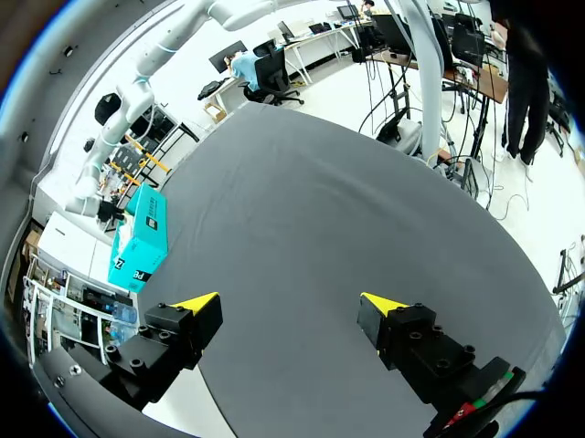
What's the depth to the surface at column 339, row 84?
2.165 metres
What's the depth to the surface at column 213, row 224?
0.522 metres
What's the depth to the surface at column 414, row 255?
0.261 metres
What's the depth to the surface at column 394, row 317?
0.069 metres
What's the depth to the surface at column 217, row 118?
2.265 metres
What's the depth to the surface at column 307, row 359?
0.256 metres
